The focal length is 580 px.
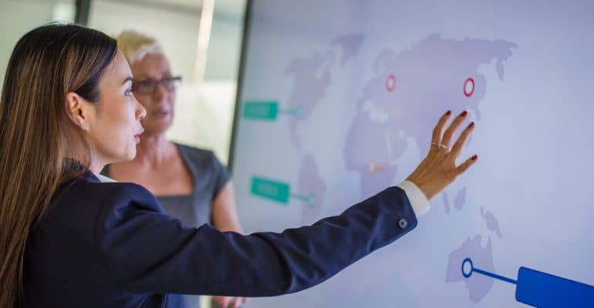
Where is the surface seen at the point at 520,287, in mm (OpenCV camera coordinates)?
(509, 305, 1316)

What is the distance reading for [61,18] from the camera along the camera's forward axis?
3.04 m

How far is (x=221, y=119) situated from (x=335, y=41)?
124 cm

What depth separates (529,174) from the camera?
132 centimetres

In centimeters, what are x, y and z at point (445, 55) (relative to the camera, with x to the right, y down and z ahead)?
(40, -27, 156)

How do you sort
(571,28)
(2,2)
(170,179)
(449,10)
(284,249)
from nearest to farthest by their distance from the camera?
(284,249) → (571,28) → (449,10) → (170,179) → (2,2)

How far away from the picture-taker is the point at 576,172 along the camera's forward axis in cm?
122

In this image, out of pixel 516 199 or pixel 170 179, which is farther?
pixel 170 179

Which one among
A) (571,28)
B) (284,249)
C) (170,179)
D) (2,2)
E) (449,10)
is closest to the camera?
(284,249)

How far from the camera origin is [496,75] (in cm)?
142

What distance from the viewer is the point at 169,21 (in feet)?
10.9

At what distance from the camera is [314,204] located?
6.61ft

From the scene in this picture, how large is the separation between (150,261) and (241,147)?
1518 mm

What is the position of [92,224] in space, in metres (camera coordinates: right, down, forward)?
(-0.37, 0.13, 1.04)

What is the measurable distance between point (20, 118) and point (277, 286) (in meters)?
0.63

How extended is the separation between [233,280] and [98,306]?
11.0 inches

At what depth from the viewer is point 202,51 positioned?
10.7 ft

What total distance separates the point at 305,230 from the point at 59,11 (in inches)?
98.2

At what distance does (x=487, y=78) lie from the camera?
1.44 meters

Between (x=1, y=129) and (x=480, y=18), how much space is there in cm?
116

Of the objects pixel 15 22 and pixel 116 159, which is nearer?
pixel 116 159

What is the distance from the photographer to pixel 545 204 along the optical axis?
4.18 feet

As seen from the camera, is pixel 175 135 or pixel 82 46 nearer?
pixel 82 46
